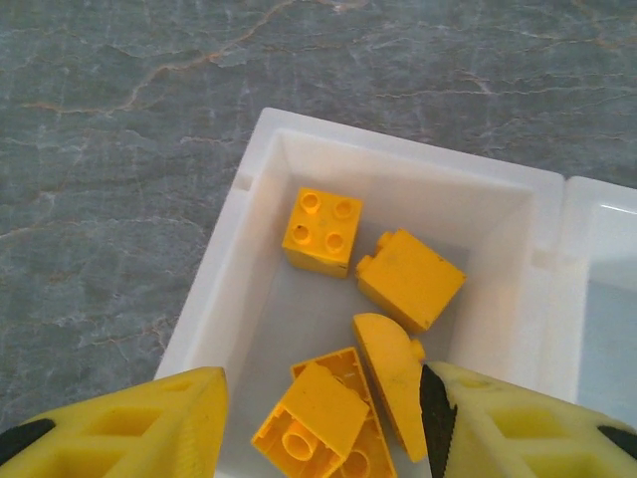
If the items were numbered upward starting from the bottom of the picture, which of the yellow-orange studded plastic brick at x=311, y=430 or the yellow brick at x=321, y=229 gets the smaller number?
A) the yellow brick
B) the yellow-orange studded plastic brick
B
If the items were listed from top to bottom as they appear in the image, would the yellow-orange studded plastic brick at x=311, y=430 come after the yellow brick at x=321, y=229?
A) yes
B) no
A
